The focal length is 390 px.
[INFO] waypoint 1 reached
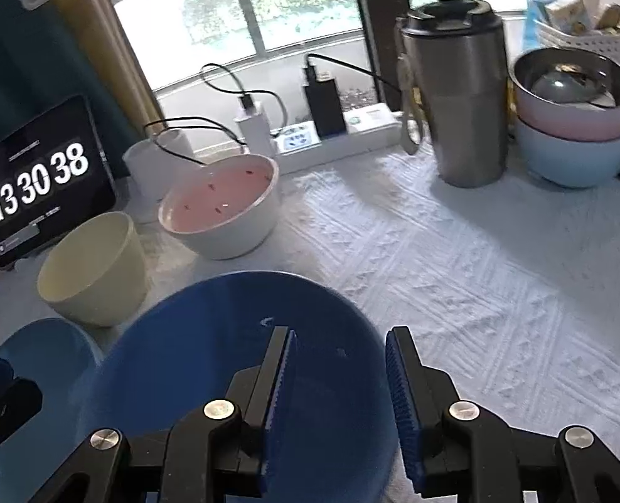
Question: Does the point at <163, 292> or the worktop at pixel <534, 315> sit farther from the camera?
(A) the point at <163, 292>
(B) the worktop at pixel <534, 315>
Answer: A

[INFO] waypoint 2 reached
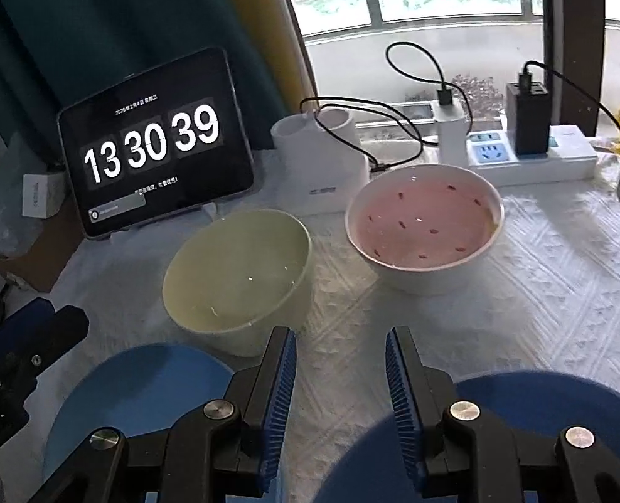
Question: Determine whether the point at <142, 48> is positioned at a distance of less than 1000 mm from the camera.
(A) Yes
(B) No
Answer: A

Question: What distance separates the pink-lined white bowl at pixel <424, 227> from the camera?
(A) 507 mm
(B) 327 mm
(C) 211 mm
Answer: B

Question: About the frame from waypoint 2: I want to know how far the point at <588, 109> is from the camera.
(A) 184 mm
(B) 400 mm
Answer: B

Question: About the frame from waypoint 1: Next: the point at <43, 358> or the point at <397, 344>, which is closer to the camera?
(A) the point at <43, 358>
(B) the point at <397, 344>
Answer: B

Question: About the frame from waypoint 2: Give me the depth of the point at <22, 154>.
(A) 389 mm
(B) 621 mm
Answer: A

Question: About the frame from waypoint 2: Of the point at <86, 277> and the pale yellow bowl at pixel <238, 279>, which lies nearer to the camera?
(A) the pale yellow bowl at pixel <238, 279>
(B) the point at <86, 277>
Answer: A

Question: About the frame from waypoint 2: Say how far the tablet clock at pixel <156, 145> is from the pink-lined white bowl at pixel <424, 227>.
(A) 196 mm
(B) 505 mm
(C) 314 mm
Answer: C

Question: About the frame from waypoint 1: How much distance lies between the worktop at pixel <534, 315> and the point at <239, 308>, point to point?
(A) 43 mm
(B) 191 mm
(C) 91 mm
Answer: B

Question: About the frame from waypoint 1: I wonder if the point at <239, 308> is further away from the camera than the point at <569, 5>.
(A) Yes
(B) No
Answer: B

